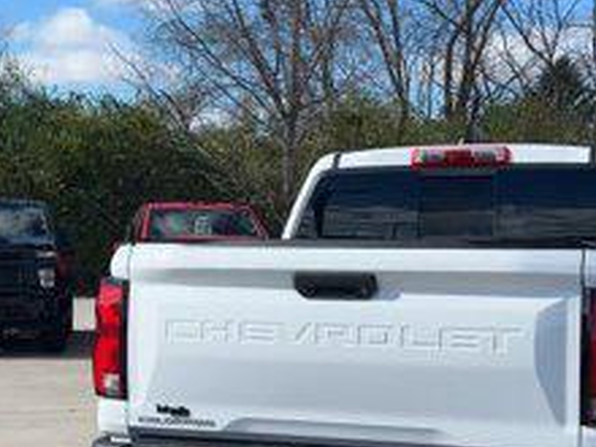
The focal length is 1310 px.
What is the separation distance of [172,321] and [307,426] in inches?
24.7

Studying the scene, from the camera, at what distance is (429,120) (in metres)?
27.3

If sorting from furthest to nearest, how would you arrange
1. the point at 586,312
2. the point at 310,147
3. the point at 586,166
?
the point at 310,147
the point at 586,166
the point at 586,312

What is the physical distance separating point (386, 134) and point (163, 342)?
2187 centimetres

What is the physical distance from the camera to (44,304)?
1501 centimetres

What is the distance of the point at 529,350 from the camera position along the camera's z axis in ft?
13.8

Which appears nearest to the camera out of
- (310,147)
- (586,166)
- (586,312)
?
(586,312)

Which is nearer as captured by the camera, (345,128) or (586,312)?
(586,312)

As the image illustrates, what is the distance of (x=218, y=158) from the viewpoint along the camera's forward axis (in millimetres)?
26340

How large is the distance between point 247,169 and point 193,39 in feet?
9.40

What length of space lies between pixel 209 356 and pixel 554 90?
88.5ft

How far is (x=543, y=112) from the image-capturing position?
29538 mm

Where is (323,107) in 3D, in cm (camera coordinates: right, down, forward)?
(49, -222, 2513)

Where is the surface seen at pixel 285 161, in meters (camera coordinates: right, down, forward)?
(-0.23, -1.17, 24.81)

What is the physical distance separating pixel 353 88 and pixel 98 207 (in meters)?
6.06

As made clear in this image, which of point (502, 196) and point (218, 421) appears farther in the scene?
point (502, 196)

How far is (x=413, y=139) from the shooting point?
2668 cm

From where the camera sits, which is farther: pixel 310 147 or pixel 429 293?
pixel 310 147

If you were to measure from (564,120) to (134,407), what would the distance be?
25.9m

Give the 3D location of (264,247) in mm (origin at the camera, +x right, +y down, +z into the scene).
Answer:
(-120, 87, 4617)

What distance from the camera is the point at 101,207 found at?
1086 inches

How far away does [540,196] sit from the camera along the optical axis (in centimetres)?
636

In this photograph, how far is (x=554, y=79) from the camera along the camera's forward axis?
3057 cm
